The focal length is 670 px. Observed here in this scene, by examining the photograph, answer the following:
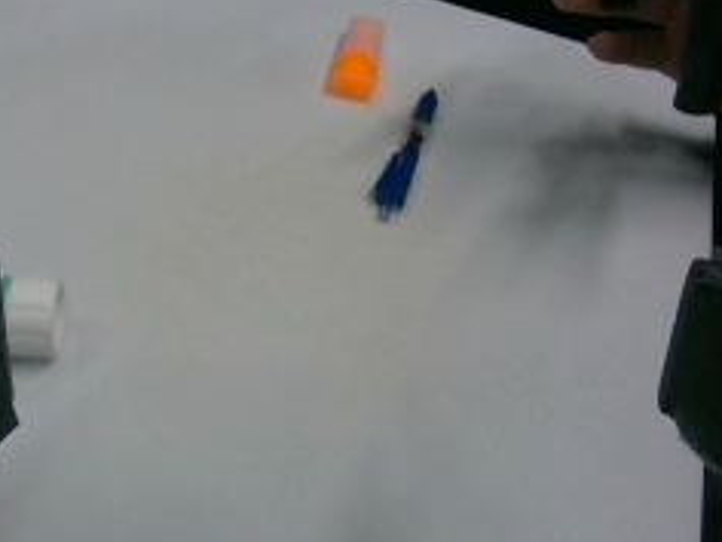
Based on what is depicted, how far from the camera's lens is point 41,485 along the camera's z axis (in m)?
0.17

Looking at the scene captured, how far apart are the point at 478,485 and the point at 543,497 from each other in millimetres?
20

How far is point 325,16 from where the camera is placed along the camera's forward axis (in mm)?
509

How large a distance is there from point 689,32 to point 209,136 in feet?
0.70

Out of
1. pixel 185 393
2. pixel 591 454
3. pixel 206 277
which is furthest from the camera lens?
pixel 206 277

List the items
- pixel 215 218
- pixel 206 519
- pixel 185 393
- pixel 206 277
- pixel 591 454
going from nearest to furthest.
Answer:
1. pixel 206 519
2. pixel 185 393
3. pixel 591 454
4. pixel 206 277
5. pixel 215 218

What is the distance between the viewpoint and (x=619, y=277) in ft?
1.04

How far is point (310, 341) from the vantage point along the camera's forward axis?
0.785 feet

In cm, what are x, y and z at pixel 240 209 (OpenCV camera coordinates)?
(-5.4, -2.7, 29.1)

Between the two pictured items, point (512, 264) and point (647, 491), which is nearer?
point (647, 491)

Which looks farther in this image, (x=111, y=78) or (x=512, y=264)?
(x=111, y=78)

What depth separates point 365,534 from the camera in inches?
7.35

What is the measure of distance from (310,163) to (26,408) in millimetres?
190

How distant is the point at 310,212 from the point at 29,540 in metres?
0.18

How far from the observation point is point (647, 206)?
1.226 ft

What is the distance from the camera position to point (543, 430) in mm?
233

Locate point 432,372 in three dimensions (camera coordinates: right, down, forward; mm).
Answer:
(25, 36, 241)

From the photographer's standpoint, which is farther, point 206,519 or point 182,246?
point 182,246

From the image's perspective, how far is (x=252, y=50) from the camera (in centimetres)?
43.0

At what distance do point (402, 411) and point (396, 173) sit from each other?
0.14 m

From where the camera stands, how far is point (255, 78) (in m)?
0.40

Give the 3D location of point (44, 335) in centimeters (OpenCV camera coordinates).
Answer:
(-9.7, 2.0, 19.3)

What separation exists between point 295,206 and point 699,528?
190 millimetres
